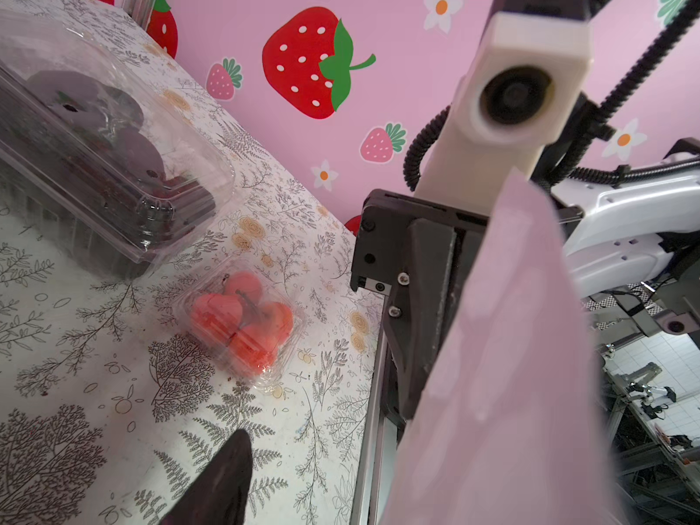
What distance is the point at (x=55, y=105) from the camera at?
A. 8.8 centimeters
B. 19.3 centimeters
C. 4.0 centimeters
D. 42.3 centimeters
B. 19.3 centimeters
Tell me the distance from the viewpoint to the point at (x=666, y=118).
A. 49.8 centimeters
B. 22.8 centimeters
A. 49.8 centimeters
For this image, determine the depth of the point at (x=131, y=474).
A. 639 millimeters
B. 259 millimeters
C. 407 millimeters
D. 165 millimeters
D. 165 millimeters
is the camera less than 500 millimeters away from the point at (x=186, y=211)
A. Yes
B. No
A. Yes
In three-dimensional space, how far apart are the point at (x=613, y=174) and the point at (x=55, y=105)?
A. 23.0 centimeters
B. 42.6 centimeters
B. 42.6 centimeters
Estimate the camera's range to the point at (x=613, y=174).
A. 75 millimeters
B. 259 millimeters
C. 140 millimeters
B. 259 millimeters
